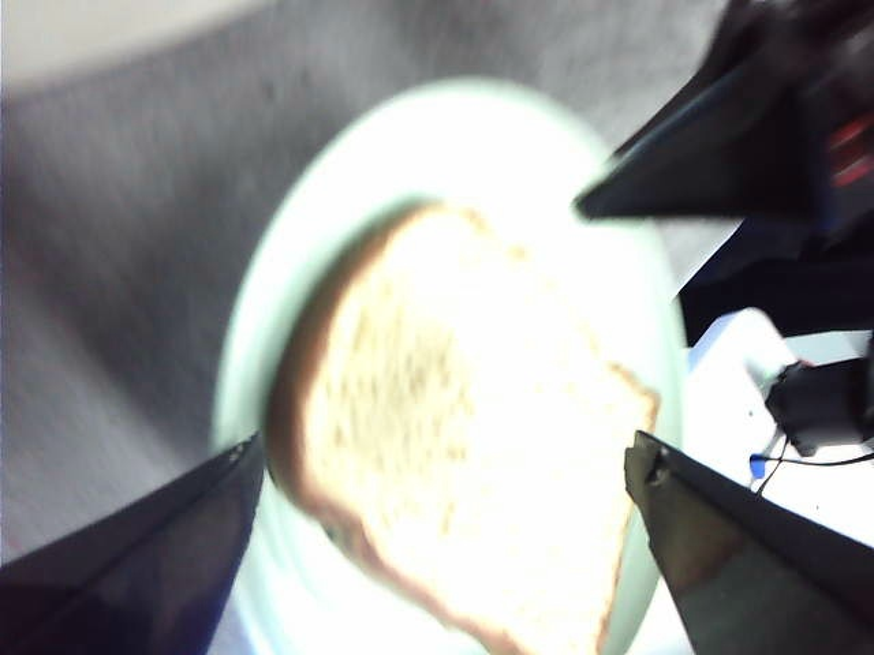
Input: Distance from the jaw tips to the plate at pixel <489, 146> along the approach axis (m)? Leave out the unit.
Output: 0.13
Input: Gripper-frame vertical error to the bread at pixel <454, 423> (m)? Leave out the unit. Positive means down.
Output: 0.02
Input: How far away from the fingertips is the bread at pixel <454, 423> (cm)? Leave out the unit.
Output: 5
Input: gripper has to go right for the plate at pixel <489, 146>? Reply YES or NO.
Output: YES
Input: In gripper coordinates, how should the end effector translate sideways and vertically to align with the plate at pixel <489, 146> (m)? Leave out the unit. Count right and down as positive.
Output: [0.02, -0.05]
